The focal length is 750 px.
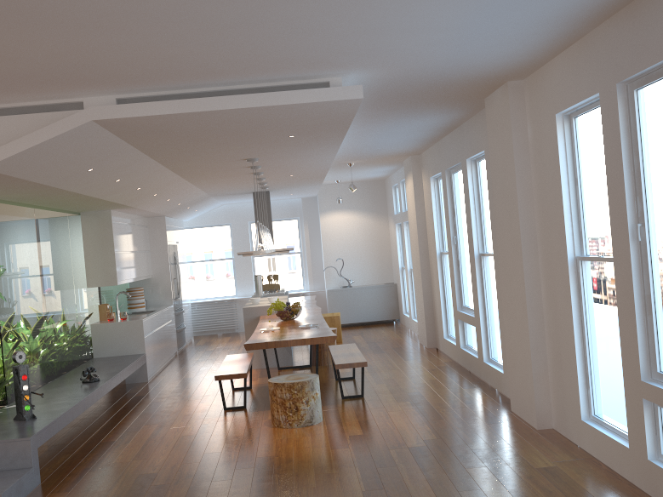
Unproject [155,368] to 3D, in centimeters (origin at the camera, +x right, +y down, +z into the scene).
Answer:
(-242, 164, 1030)

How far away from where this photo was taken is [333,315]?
12404 millimetres

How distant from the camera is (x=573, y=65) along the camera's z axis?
4862 mm

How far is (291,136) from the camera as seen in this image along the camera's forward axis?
255 inches

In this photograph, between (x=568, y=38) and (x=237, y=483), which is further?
(x=237, y=483)

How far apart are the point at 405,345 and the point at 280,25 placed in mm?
7809

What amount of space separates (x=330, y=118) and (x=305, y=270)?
9.32 m

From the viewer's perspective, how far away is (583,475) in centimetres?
473

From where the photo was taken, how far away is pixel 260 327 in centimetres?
855

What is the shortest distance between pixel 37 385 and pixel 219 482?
325cm

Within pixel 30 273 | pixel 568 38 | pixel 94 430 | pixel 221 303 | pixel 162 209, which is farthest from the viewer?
pixel 221 303

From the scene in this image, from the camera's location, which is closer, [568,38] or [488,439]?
[568,38]

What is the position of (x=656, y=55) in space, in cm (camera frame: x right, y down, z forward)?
(162, -96, 380)

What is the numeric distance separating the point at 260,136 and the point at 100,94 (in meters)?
1.62

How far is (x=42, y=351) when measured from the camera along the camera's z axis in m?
7.83

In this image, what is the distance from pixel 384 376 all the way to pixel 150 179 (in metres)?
3.44

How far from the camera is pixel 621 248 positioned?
439 cm

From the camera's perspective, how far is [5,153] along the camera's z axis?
491 cm

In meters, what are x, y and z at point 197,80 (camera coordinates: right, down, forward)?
(-0.87, -1.09, 4.88)

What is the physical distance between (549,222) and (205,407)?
4.11 m

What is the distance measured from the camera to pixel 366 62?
15.8 feet

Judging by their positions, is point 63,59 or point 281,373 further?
point 281,373

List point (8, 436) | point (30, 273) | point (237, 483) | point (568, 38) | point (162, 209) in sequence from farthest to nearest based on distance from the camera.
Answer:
1. point (162, 209)
2. point (30, 273)
3. point (8, 436)
4. point (237, 483)
5. point (568, 38)
